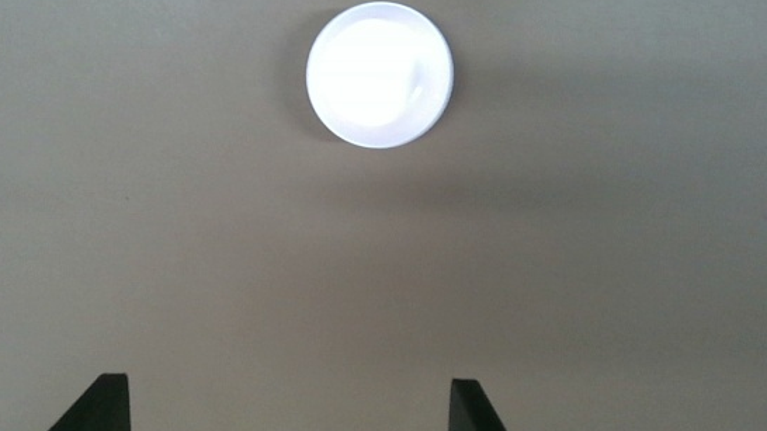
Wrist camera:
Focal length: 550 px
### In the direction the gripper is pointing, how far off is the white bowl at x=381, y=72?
Around 33.7 cm forward.

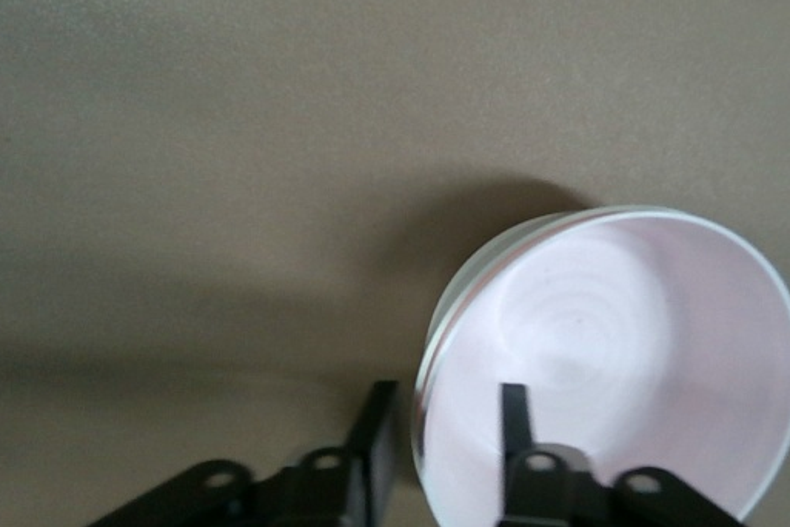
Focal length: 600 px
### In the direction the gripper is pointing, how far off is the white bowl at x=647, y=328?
Around 4.1 cm forward.

